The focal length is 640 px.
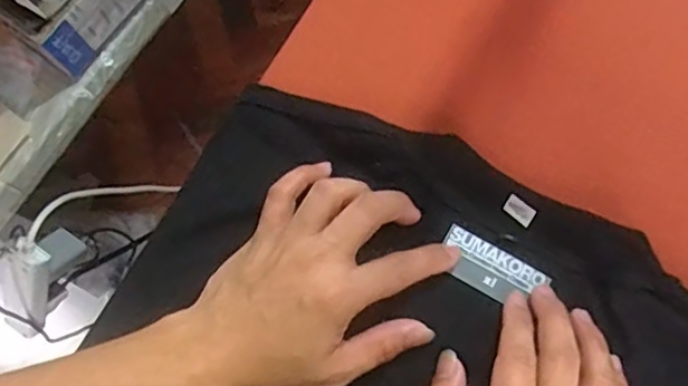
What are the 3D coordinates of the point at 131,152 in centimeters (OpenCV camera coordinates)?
(-45.8, -8.8, 138.9)

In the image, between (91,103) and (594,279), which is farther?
(91,103)

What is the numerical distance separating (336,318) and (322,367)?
1.14 inches

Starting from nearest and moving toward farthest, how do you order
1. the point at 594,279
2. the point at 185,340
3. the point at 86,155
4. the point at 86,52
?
the point at 185,340 → the point at 594,279 → the point at 86,52 → the point at 86,155

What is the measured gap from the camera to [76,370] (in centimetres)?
32.4

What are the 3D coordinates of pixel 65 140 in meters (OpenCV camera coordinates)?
(-0.256, -0.049, 0.592)

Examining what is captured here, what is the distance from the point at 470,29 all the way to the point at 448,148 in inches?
3.72

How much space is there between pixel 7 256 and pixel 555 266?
0.516 meters

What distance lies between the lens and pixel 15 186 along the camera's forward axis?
1.875 ft

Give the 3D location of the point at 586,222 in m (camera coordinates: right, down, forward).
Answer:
(0.149, 0.018, 0.396)

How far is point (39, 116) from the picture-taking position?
0.567 metres

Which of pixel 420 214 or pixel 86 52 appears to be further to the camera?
pixel 86 52

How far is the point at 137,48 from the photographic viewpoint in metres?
0.609

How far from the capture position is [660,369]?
37.8cm

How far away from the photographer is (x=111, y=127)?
4.366 ft

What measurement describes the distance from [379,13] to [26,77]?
0.336m

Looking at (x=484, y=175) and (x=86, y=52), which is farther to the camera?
(x=86, y=52)

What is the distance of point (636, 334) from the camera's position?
38.2cm

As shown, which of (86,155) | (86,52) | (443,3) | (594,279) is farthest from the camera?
(86,155)

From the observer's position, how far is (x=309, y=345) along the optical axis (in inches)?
13.58

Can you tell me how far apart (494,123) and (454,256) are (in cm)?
9.8

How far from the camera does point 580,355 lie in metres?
0.351

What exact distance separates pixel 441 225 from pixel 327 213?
78 mm
